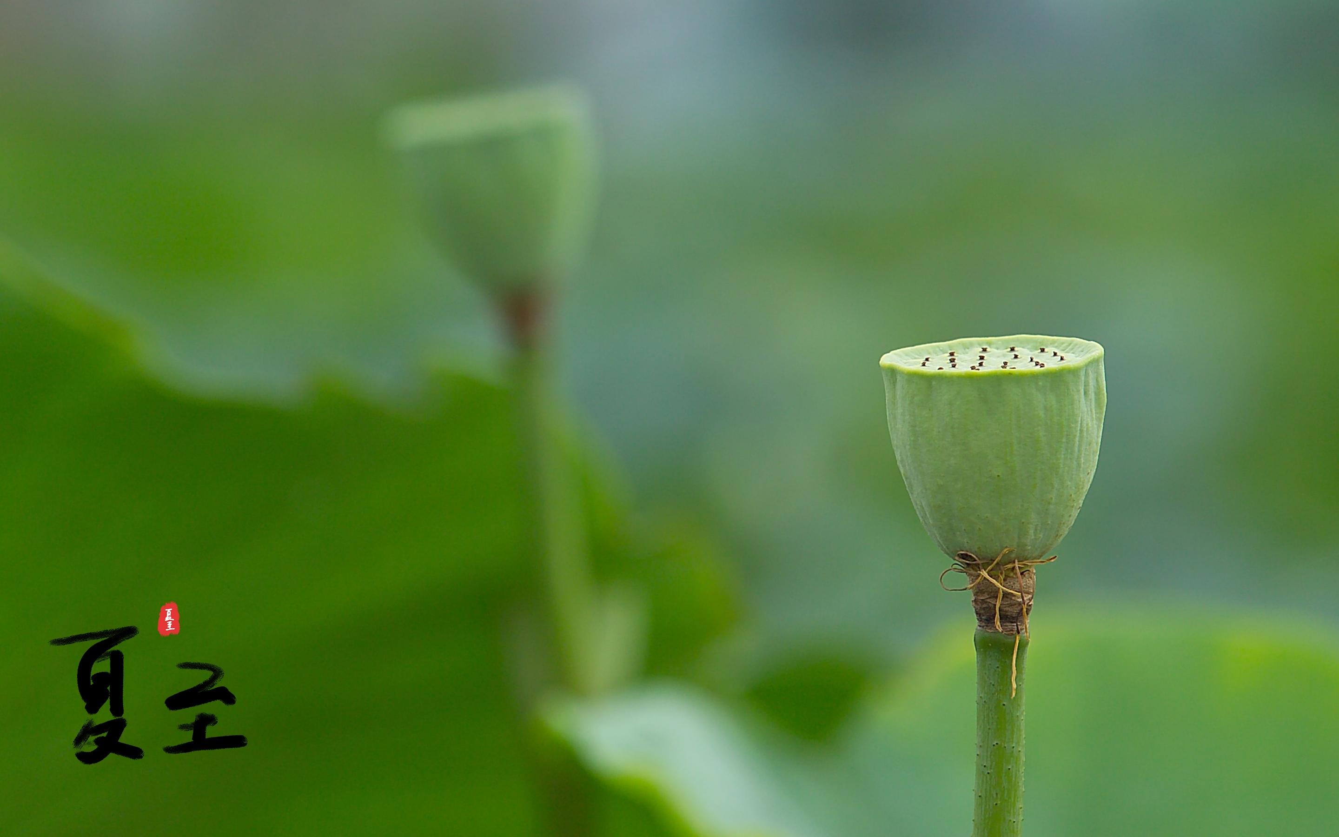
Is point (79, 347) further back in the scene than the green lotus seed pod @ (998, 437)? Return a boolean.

True

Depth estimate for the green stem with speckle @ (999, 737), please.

59 cm

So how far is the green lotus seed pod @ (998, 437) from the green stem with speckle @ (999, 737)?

8 cm

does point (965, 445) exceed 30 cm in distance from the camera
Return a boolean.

True

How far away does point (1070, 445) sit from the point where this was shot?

60 cm

